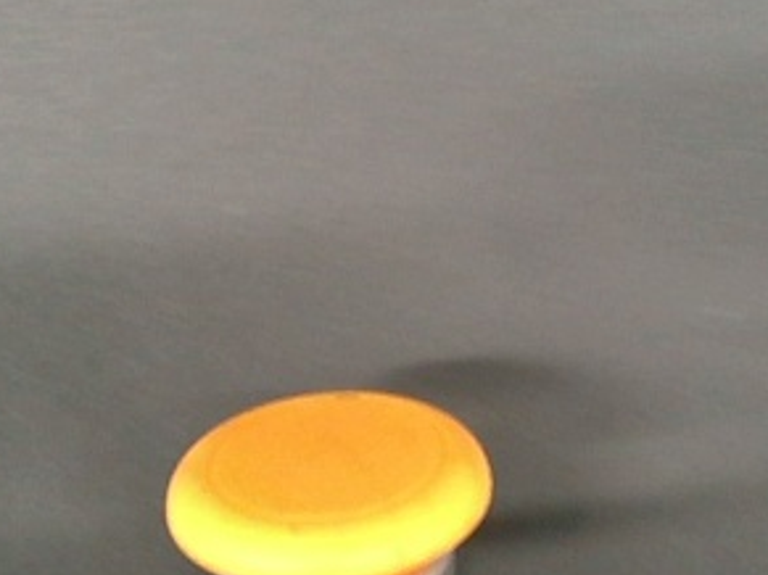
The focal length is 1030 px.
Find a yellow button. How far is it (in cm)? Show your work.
Pixel: (331, 494)
Edges: (175, 539), (480, 454)
Span in the image = √((480 − 175)² + (539 − 454)²) = 317 px
Actual span ≈ 4.1 cm
Depth = focal length × actual span / span in the image = 1030 × 4.1 / 317 = 13.3 cm
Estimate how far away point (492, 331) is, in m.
0.16
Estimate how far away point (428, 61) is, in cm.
15.4
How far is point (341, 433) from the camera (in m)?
0.14
